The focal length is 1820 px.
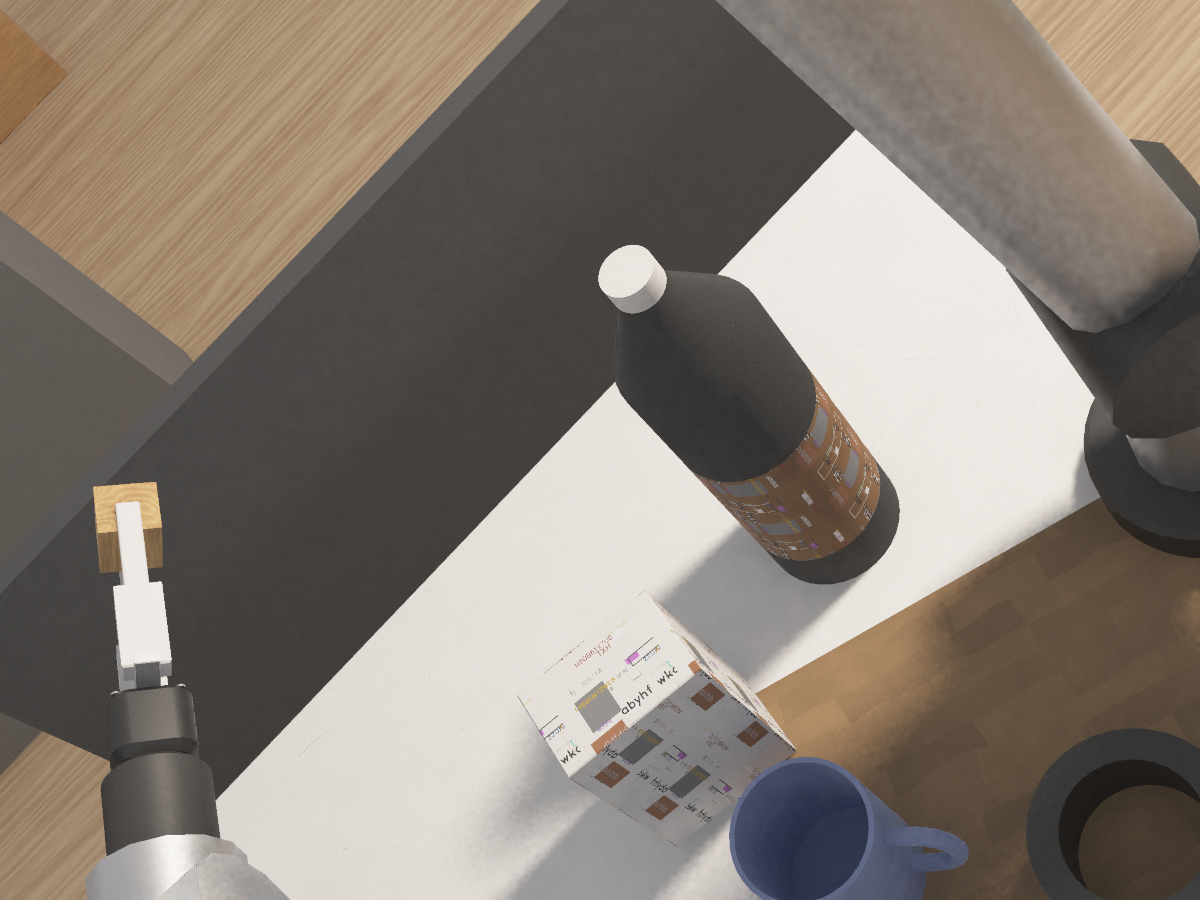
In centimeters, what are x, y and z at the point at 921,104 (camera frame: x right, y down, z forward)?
(12.1, -13.0, 68.1)

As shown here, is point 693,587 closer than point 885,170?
Yes

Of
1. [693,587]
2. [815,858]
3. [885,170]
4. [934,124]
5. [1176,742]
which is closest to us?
[934,124]

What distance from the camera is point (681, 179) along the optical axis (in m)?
1.374

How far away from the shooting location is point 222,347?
1.210 m

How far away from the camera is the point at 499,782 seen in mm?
1167

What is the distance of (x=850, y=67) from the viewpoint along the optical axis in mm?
658

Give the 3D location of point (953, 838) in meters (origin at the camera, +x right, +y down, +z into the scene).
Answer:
(0.186, 0.204, 0.954)

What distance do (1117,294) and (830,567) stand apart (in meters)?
0.327

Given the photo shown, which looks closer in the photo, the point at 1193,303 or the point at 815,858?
the point at 1193,303

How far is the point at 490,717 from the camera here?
46.91 inches

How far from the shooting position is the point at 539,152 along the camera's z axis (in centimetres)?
127.0

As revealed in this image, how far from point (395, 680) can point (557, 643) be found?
0.405 ft

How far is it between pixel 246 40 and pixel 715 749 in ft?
6.476

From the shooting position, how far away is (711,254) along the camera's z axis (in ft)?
4.738

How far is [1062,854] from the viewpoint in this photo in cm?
94.5

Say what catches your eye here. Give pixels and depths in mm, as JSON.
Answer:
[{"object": "box", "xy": [654, 721], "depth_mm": 980}, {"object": "block", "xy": [110, 523], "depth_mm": 970}]

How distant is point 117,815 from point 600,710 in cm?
26.2
